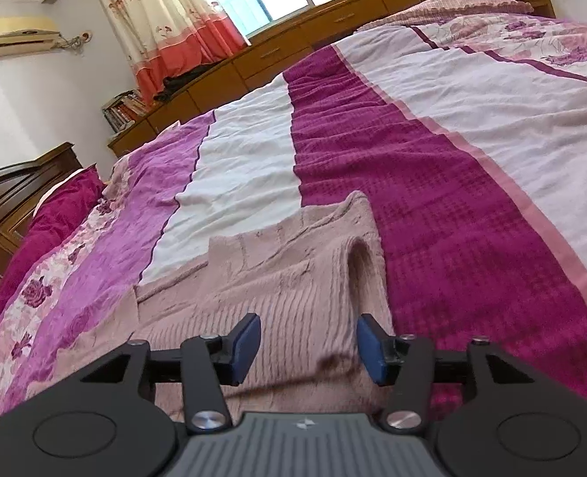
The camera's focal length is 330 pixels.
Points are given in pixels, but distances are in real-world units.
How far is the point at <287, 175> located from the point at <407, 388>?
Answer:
40.3 centimetres
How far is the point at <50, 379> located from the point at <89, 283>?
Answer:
27.0 centimetres
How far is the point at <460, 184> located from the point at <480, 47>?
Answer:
45.9 centimetres
